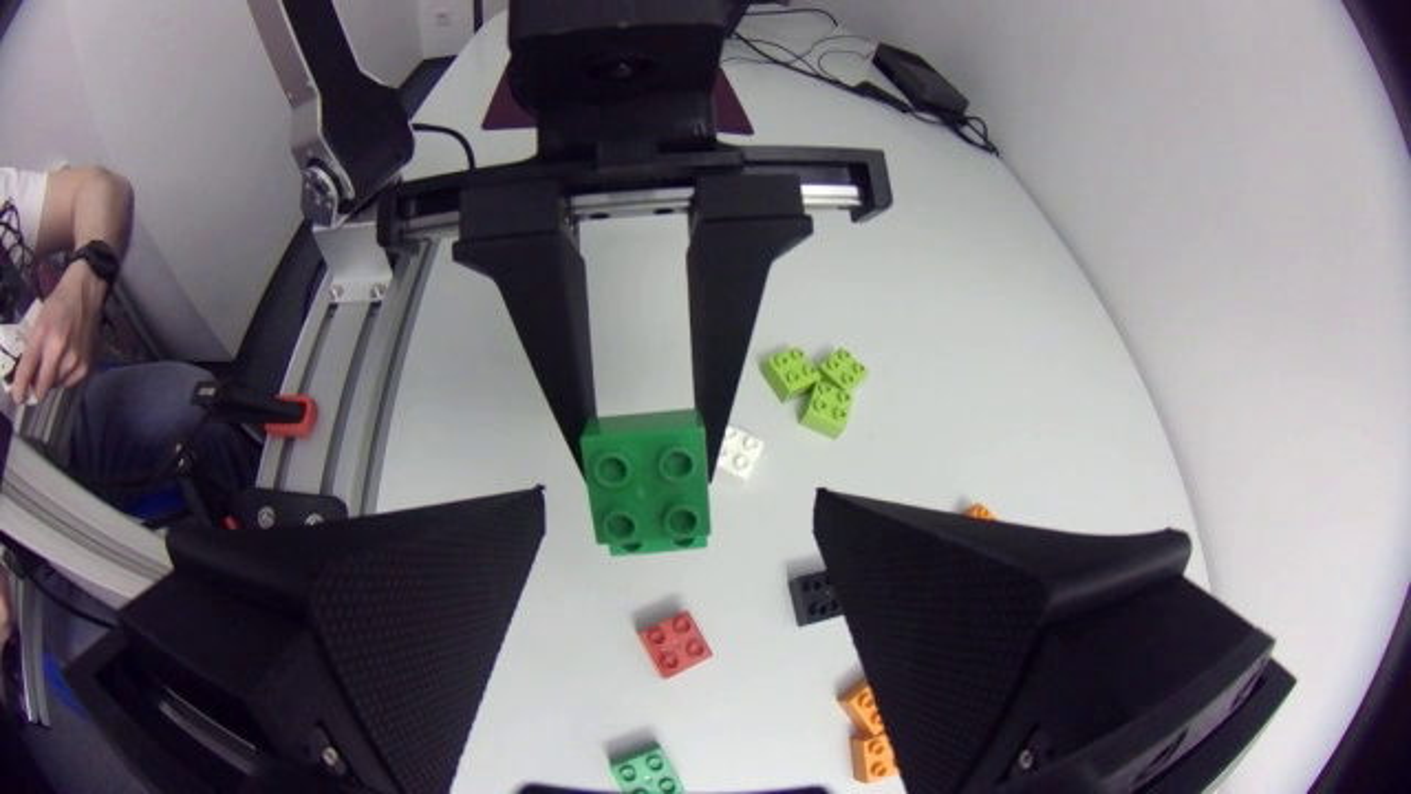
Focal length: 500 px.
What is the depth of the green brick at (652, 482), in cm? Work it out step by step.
Physical span: about 3.0 cm
Opposite edges: (590, 488), (707, 478)
Span in the image = sqrt((707 - 590)^2 + (488 - 478)^2) = 117 px
Depth = focal length * physical span / span in the image = 500 * 3.0 / 117 = 12.8 cm
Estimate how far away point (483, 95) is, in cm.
58.4
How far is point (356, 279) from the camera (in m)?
0.324
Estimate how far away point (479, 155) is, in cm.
49.9
